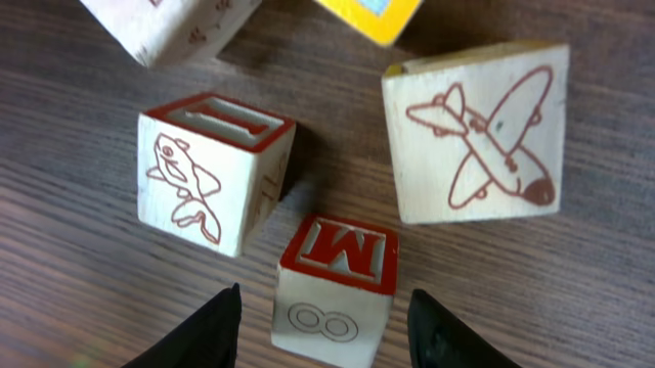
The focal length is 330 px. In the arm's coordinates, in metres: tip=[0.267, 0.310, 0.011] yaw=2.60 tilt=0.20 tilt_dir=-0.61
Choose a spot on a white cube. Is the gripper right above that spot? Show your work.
White cube: at (215, 143)
Going straight down, the gripper lands at: (323, 304)
Error right in the picture ≈ -0.022 m
Error up in the picture ≈ 0.050 m
Picture right, in the arm's axes = (cos(yaw), sin(yaw)) = (cos(2.60), sin(2.60)) = (-0.857, 0.516)
Picture up, in the arm's axes = (-sin(yaw), cos(yaw)) = (-0.516, -0.857)
Move = error right × picture right + error up × picture up = -0.022 × (-0.857, 0.516) + 0.050 × (-0.516, -0.857) = (-0.007, -0.054) m
Goal = tip + move = (0.267, 0.310) + (-0.007, -0.054) = (0.260, 0.256) m
Distance to move = √((-0.007)² + (-0.054)²) = 0.054 m
Lined up (within 0.02 m)? 0.054 ≥ 0.02, so no
